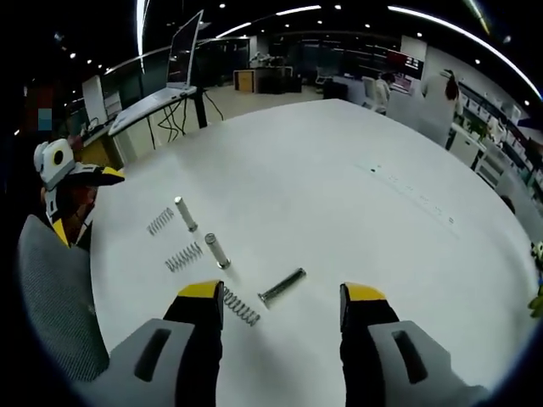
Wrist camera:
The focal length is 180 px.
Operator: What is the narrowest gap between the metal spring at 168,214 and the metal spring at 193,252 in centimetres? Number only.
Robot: 6.0
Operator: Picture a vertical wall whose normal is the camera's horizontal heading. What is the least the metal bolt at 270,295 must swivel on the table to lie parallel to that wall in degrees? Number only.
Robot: 38
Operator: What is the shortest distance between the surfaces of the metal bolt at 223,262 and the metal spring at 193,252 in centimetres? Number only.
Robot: 3.3
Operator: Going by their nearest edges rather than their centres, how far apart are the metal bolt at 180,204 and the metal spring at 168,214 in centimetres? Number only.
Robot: 5.0
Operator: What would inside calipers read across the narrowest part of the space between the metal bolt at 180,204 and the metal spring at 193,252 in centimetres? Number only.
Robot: 2.3
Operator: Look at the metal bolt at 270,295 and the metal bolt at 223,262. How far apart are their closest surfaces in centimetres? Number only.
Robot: 5.0
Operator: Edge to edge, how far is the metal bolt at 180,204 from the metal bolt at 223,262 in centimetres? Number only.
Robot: 6.9
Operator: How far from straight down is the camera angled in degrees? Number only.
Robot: 44
